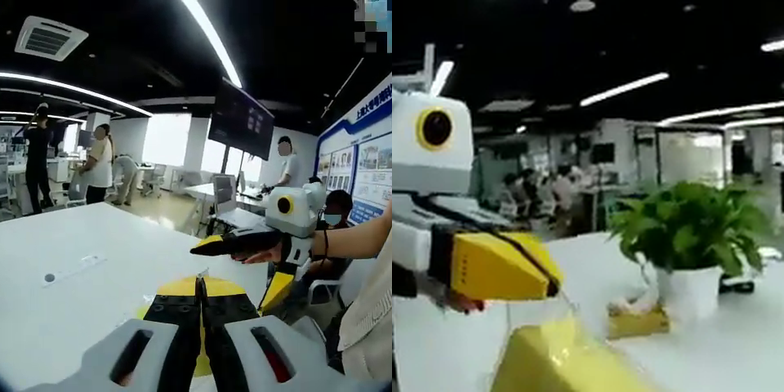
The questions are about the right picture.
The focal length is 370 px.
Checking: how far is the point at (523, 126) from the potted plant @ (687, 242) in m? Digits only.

5.95

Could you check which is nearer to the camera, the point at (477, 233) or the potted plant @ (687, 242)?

point at (477, 233)

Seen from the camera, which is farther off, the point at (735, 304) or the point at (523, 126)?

point at (523, 126)

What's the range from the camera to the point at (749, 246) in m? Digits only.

0.78

